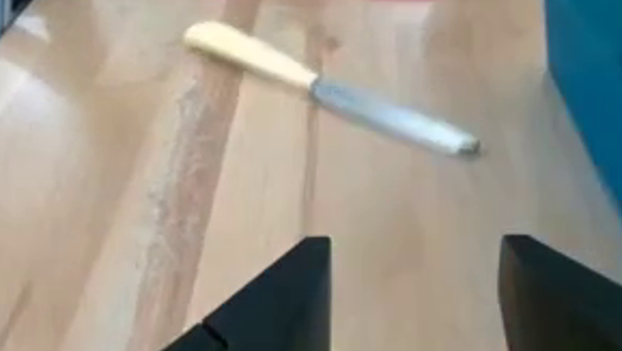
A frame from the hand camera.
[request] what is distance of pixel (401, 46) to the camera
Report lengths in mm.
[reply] ~419mm
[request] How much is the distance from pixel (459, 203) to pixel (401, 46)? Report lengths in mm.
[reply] ~147mm
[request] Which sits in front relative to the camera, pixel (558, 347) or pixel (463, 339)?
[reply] pixel (558, 347)
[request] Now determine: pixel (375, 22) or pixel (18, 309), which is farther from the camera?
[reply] pixel (375, 22)
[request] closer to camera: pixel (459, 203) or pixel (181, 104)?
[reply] pixel (459, 203)
